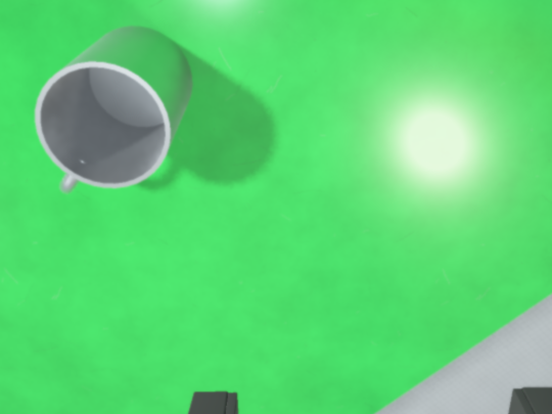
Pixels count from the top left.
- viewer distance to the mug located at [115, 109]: 48 cm.
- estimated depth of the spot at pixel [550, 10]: 45 cm.
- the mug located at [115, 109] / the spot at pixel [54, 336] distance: 25 cm.
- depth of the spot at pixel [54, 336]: 59 cm.
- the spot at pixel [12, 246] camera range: 54 cm.
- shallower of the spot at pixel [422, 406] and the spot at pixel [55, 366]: The spot at pixel [55, 366].
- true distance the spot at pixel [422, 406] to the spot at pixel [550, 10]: 150 cm.
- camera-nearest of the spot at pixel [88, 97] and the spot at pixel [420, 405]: The spot at pixel [88, 97].
